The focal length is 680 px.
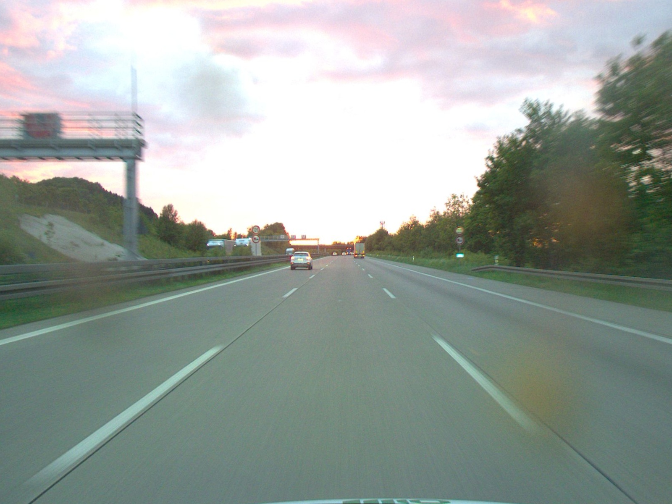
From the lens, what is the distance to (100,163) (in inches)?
1136

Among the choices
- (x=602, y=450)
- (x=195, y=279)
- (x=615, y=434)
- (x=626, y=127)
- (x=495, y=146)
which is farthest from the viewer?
(x=495, y=146)

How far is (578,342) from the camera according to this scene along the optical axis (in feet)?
38.5

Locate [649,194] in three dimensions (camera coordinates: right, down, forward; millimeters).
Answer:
(15509, -2699, 33041)

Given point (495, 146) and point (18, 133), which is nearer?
point (18, 133)

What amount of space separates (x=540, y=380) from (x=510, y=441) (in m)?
2.90

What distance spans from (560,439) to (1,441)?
15.0 feet

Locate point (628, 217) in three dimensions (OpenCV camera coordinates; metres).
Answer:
(14.48, -1.64, 33.08)

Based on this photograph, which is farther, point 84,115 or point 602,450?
point 84,115

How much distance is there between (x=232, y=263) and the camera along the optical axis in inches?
1901

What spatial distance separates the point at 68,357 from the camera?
10.1 meters

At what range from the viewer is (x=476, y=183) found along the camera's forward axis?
5456 cm

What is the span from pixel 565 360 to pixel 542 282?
22.7 meters

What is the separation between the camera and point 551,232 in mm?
47259

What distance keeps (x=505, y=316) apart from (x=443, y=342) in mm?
5357

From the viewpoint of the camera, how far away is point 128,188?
2804 cm

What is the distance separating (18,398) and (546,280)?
2873 cm

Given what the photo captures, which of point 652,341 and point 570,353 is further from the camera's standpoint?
point 652,341

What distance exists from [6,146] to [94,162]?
3.34 meters

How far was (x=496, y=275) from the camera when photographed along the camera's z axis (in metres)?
39.9

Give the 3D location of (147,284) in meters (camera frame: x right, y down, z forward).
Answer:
(-7.42, 1.20, 26.97)

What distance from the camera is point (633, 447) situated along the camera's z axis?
5.38 m

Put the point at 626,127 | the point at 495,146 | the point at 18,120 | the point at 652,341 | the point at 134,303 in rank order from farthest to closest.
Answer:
the point at 495,146 > the point at 18,120 > the point at 626,127 > the point at 134,303 > the point at 652,341
